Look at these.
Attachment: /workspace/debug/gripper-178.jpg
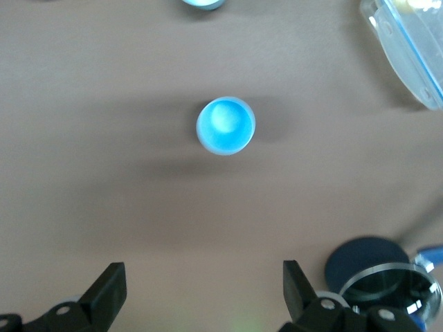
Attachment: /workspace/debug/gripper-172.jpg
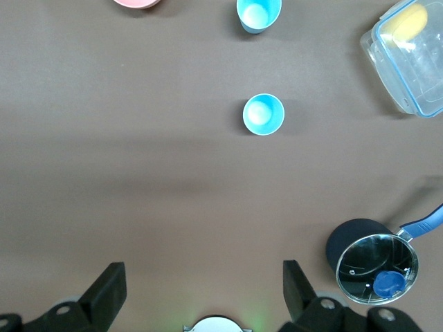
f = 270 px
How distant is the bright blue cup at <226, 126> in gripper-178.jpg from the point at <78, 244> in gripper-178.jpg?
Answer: The distance is about 15.7 inches.
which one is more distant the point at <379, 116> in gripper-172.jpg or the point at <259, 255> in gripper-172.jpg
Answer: The more distant is the point at <259, 255> in gripper-172.jpg.
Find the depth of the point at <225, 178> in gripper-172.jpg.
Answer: Estimated at 24.1 inches.
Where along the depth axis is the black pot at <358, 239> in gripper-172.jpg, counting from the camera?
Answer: It's roughly 21.4 inches from the lens.
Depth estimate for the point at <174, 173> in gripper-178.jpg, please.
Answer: Somewhere near 18.9 inches.
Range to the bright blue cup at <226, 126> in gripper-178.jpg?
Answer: It's about 16.2 inches away.
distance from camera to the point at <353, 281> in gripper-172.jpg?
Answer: I'd estimate 22.9 inches.
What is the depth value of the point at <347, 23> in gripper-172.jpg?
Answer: 20.7 inches, roughly.
